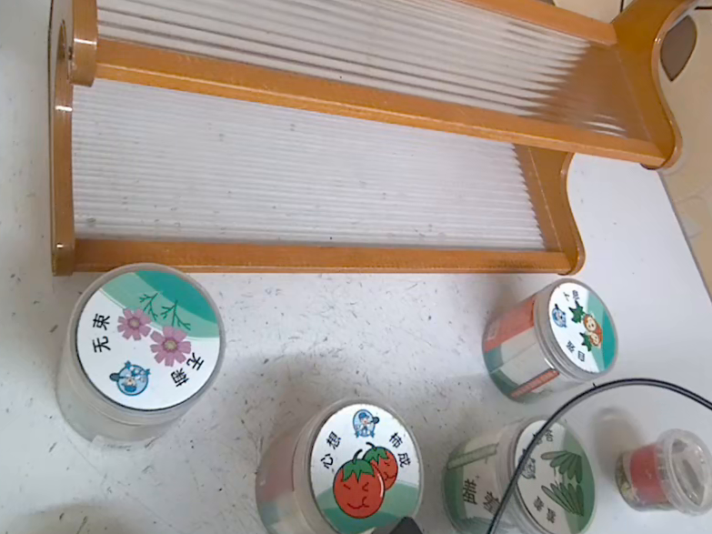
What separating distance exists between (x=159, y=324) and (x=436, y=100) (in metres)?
0.228

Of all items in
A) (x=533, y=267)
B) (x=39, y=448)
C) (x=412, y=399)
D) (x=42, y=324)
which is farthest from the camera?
(x=533, y=267)

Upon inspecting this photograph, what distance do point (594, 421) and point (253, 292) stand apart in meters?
0.356

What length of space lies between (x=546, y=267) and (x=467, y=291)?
0.096 meters

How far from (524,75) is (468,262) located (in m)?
0.165

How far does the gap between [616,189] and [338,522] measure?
58.7 centimetres

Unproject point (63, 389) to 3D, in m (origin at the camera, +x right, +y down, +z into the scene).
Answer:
(-0.167, 0.066, 0.357)

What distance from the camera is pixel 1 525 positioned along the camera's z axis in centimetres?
34.9

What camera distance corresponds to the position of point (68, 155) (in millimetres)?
410

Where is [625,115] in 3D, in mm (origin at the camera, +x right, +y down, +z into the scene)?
(248, -130, 548)

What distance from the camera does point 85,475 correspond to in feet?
1.240

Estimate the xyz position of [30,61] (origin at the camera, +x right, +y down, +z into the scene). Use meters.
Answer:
(-0.242, -0.144, 0.464)

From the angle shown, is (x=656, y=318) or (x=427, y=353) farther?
(x=656, y=318)

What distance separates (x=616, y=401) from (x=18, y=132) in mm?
580

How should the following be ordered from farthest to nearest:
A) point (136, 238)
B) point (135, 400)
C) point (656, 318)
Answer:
point (656, 318) > point (136, 238) > point (135, 400)

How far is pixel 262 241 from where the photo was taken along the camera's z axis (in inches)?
19.40

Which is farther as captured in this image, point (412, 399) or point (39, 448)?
point (412, 399)

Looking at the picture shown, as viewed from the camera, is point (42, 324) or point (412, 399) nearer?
point (42, 324)

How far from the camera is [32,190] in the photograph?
1.405ft

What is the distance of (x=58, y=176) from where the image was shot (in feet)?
1.326

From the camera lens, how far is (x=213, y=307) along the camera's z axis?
36.5 cm

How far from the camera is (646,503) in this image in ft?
1.816

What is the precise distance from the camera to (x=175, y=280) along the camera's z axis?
0.361 m
